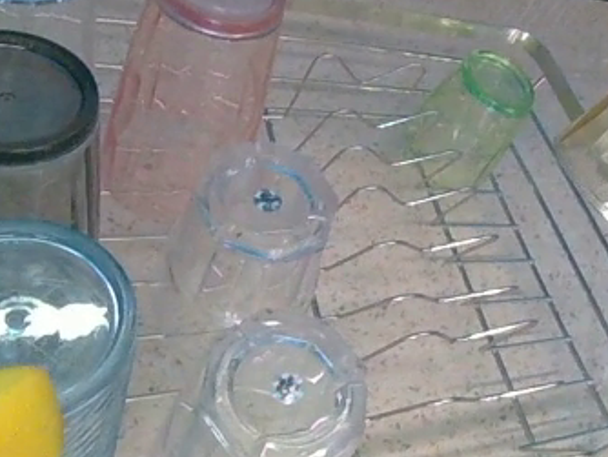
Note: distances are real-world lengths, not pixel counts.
Question: I'd like to know the distance between the point at x=508, y=215 and the point at x=113, y=283. No need to be exact. Reply in plain English.
Answer: Estimated: 0.38 meters.

Question: From the camera, how far is the point at x=499, y=122? No need to be exact. Reply in plain English.
Answer: Approximately 0.45 meters.

Question: Give me the depth of the point at x=474, y=182. No need to be exact. Reply in plain English.
Answer: Its depth is about 0.53 meters.

Question: What's the z-distance of the point at x=144, y=64 from the camera? No need to be exact. Reply in plain English.
Answer: Its depth is about 0.33 meters.

Question: The point at x=508, y=215 or the point at x=113, y=283, which one's closer? Reply in plain English.
Answer: Going with the point at x=113, y=283.

Question: What depth would a depth sensor at the camera report for the point at x=233, y=97? No need to be exact. Reply in plain English.
Answer: Maybe 0.34 meters.

